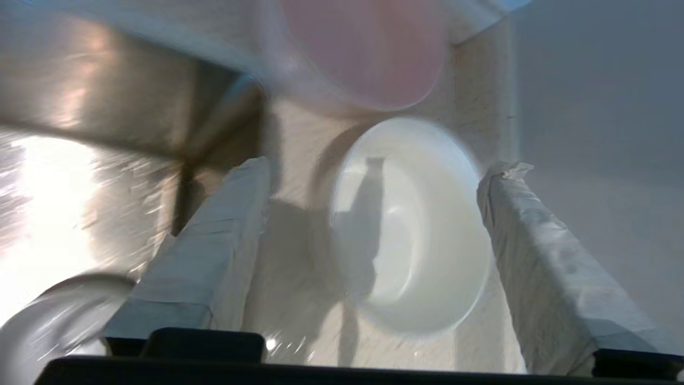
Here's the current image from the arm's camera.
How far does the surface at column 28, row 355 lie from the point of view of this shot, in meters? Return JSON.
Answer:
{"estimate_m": 0.286}
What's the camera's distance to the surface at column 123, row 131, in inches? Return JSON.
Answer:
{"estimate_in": 12.3}
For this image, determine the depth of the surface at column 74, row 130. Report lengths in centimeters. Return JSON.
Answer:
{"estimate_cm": 31.3}
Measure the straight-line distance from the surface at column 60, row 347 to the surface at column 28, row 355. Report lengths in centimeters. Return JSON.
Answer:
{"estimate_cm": 2.0}
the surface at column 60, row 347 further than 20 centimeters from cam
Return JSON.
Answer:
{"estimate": true}
